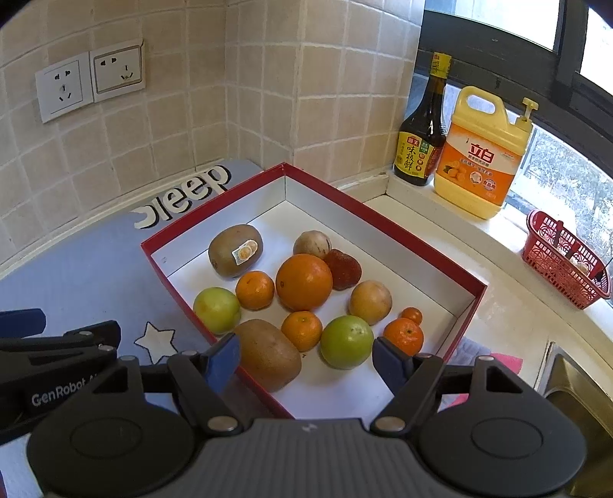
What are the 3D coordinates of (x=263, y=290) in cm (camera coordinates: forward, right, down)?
(28.8, -4.6, 2.2)

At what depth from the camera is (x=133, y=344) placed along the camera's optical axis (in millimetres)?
261

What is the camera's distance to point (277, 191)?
15.75 inches

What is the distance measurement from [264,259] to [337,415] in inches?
7.99

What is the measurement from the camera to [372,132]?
1.487 feet

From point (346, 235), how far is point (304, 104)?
0.187 m

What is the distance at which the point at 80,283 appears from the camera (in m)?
0.300

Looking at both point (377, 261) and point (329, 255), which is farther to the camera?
point (377, 261)

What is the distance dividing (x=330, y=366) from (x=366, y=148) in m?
0.379

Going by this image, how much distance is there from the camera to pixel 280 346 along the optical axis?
0.226 meters

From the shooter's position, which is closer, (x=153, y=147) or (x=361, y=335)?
(x=361, y=335)

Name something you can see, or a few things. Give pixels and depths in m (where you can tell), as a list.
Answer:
- red basket (563, 261)
- kiwi (267, 354): 0.220 m
- yellow detergent jug (482, 153): 0.393 m
- dark sauce bottle (421, 126): 0.453 m
- strawberry (343, 269): 0.301 m
- red box (387, 222): 0.310 m

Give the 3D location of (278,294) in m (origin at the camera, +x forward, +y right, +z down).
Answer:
(0.294, -0.031, 0.027)

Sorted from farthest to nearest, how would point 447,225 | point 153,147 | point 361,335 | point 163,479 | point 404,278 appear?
1. point 447,225
2. point 153,147
3. point 404,278
4. point 361,335
5. point 163,479

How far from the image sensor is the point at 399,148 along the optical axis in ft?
1.661

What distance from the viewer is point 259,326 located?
0.237 meters

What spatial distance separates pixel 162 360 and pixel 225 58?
47.5 cm

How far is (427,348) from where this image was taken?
11.07 inches
